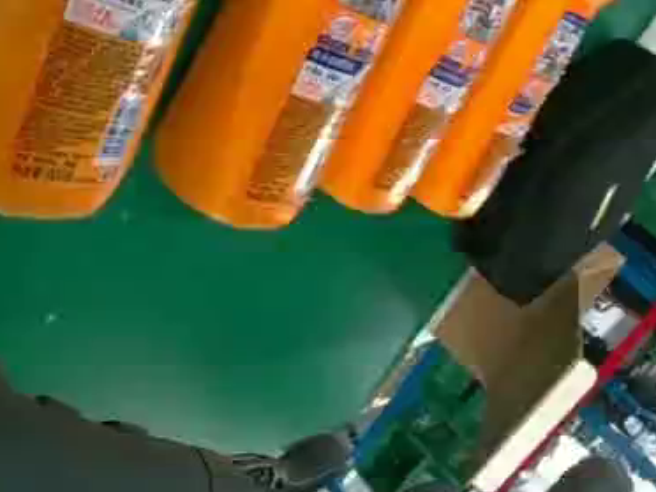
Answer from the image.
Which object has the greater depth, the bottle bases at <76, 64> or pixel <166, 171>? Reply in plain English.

From the camera's viewpoint, the farther of the bottle bases at <76, 64> and pixel <166, 171> is pixel <166, 171>.

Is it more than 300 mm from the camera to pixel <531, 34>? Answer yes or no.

yes

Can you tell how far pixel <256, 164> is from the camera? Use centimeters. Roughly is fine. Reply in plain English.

Pixel <256, 164> appears at a camera distance of 40 cm.

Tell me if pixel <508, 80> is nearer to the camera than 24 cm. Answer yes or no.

no

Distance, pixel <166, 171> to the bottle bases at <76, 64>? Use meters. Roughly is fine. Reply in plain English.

Taking depth into account, pixel <166, 171> and the bottle bases at <76, 64> are 0.13 m apart.

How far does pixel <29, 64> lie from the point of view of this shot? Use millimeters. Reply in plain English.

Measured from the camera, pixel <29, 64> is 285 mm away.

